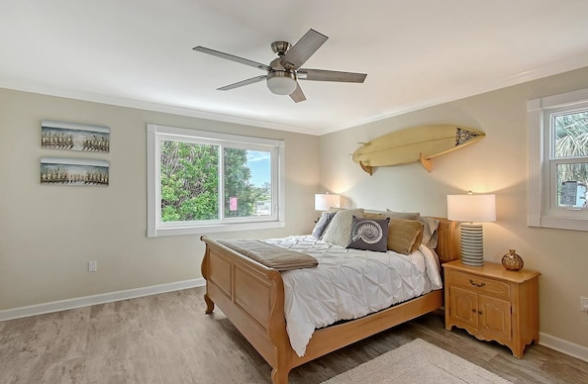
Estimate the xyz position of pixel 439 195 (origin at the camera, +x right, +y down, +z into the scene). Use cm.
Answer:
(175, 4, 347)

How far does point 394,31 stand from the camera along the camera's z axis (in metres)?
2.06

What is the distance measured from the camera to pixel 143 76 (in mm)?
2918

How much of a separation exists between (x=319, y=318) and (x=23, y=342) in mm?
2684

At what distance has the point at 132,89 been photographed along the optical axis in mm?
3298

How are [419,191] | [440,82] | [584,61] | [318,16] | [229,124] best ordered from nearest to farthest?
1. [318,16]
2. [584,61]
3. [440,82]
4. [419,191]
5. [229,124]

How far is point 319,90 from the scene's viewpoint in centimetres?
330

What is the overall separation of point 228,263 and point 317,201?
2.36 m

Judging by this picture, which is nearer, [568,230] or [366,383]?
[366,383]

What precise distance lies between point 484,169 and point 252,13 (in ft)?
8.93

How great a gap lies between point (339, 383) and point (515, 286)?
1649mm

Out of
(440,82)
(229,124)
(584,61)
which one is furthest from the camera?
(229,124)

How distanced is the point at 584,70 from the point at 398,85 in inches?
59.3

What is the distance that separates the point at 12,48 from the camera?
2388 mm

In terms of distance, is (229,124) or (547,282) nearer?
(547,282)

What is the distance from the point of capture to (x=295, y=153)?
16.9 feet

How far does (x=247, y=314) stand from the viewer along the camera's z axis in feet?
7.76

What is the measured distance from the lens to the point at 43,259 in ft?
10.8

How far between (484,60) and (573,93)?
78cm

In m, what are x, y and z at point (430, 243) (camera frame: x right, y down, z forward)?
(1.50, 0.57, 3.19)

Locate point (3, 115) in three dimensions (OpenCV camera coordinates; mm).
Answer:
(-3058, -809, 3098)

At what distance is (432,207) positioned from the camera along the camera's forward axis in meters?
3.55

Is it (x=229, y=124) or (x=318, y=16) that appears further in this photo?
(x=229, y=124)
